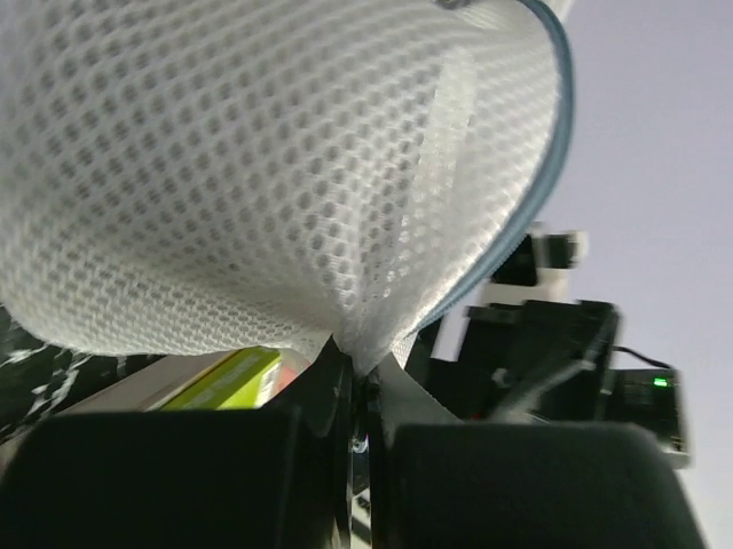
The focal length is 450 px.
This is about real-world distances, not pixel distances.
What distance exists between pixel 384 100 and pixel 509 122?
29 mm

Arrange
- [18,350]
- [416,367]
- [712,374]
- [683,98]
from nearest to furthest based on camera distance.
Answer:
[18,350] < [416,367] < [683,98] < [712,374]

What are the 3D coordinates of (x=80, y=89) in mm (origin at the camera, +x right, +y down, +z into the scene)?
(-56, -37, 85)

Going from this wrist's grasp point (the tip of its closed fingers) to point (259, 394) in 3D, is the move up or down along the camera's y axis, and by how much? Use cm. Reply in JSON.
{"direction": "down", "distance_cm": 6.3}

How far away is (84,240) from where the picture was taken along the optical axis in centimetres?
10.3

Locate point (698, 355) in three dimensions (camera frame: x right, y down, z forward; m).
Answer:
(0.531, 0.123, 0.710)

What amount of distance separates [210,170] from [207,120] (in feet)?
0.033

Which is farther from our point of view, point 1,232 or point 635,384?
point 635,384

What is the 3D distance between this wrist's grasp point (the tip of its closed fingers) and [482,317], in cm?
18.4

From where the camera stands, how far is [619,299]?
2.396 ft

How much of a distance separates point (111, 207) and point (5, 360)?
0.385 ft

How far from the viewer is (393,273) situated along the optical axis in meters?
0.104

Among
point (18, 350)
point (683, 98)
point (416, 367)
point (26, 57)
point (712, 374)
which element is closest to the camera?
point (26, 57)

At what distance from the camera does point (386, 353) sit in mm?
110

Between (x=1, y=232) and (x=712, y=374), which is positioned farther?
(x=712, y=374)

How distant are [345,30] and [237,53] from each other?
2.1 cm

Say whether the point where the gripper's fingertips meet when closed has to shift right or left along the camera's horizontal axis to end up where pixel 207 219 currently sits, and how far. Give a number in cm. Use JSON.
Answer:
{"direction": "left", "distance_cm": 3.3}

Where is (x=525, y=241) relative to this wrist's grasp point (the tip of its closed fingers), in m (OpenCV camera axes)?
(0.110, -0.045, 0.158)

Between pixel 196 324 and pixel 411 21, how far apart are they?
0.311ft

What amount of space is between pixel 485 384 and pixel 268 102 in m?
0.242

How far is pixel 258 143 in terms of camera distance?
3.51 inches

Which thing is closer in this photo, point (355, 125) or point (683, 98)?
point (355, 125)

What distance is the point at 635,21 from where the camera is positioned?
65.3 cm

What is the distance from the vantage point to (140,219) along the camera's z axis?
9.9 cm

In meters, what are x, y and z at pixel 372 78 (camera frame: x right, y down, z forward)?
(0.001, -0.039, 0.087)

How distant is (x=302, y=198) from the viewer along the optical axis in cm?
9.4

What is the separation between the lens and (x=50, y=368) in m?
0.191
